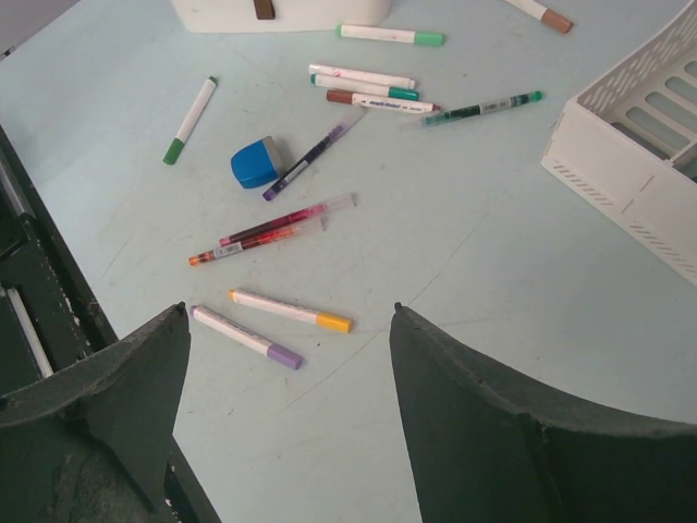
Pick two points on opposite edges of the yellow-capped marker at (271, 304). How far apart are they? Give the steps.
Actual span ≈ 12.3 cm
Edge pixels: (228, 292), (351, 327)
Span in pixels = √((351 - 228)² + (327 - 292)²) = 128 px
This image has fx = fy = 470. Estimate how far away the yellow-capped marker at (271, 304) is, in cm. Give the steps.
Depth = focal length × actual span / span in pixels = 470 × 12.3 / 128 = 45.2 cm
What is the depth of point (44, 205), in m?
0.576
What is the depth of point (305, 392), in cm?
41.6
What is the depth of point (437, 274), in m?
0.425
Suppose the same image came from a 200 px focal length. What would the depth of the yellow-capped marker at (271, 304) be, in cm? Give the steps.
Depth = focal length × actual span / span in pixels = 200 × 12.3 / 128 = 19.2 cm
